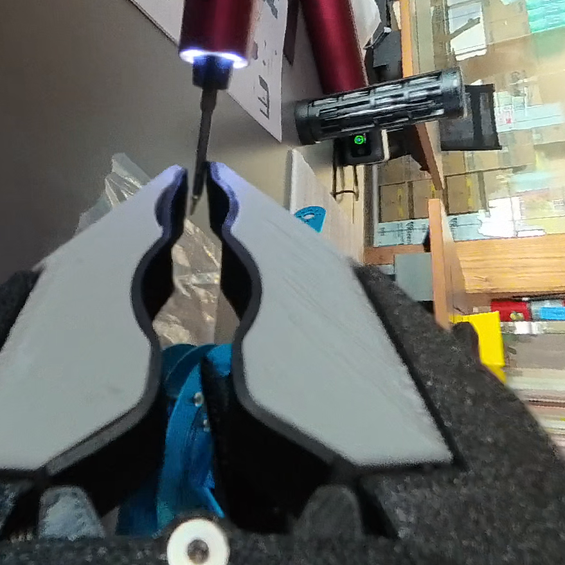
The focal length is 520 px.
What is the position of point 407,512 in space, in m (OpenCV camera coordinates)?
(0.013, 0.025, 0.065)

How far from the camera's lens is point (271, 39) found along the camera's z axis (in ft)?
1.780

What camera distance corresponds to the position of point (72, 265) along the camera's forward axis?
0.297ft

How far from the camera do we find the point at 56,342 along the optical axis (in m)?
0.077

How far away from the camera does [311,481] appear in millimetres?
72

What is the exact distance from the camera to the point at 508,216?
4.497 meters

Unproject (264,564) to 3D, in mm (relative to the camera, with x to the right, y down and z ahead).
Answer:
(-3, 27, 55)

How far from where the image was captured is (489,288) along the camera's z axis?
2741mm

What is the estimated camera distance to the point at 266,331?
3.30 inches

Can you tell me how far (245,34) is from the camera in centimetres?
13.0

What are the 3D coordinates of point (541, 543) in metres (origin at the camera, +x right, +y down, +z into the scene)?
(0.026, 0.027, 0.065)

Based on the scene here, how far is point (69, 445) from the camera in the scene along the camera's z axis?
0.213 feet
